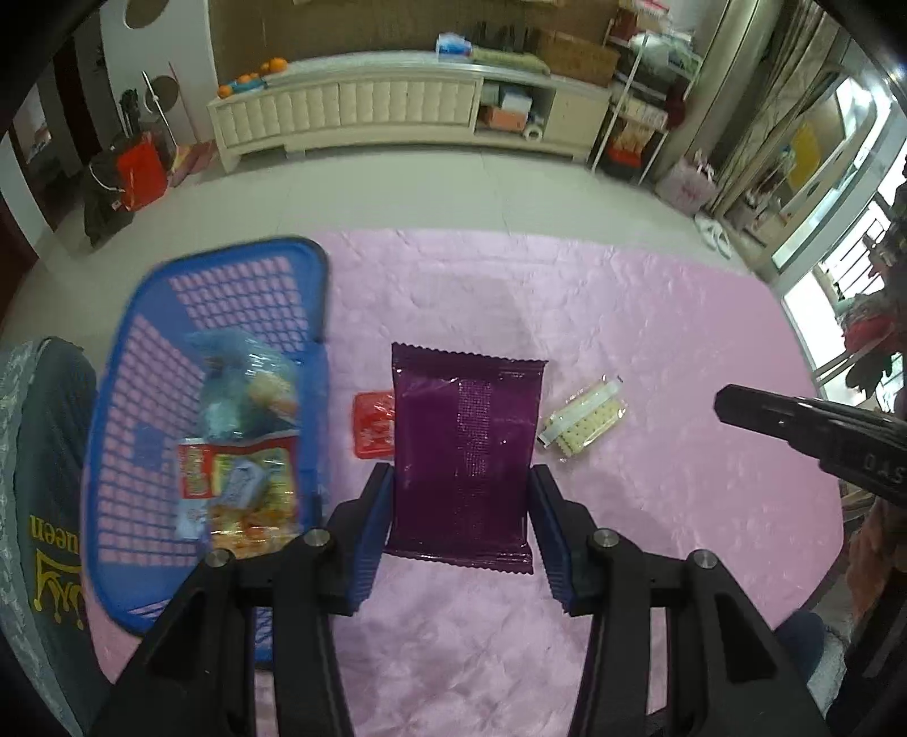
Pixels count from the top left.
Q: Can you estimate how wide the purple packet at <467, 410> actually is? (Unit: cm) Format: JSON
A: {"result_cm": 4.4}
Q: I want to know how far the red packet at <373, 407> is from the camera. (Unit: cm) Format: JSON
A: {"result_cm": 28.6}
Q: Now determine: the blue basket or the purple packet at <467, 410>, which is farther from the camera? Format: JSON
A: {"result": "blue basket"}
